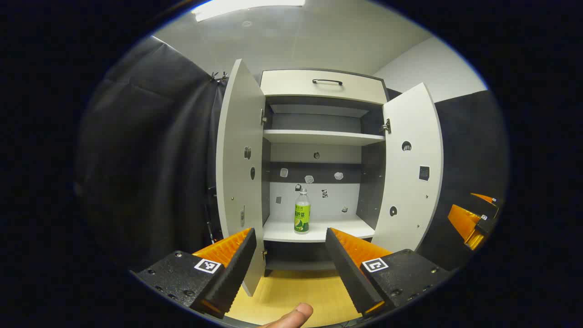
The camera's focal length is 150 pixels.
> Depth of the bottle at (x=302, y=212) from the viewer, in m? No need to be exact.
It's about 0.53 m away.
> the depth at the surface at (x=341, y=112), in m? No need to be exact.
Somewhere near 0.64 m.
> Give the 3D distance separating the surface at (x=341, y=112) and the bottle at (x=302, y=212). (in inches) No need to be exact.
Straight line: 22 in.
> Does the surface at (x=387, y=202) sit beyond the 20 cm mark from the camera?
Yes
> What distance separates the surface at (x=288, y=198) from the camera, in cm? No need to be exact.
Close to 72 cm.
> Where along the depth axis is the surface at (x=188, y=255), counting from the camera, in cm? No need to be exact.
Roughly 6 cm from the viewpoint.
